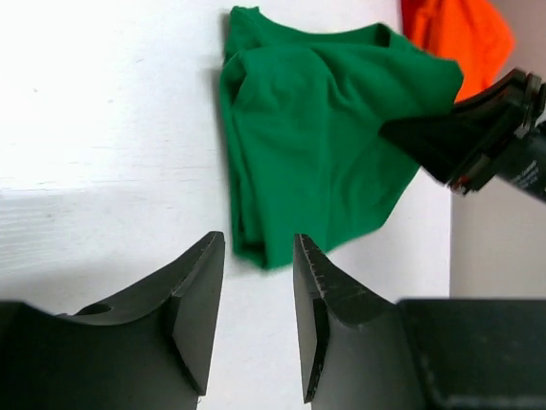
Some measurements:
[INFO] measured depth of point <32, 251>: 216 millimeters
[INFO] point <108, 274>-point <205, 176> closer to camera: Point <108, 274>
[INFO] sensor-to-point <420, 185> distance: 611 millimeters
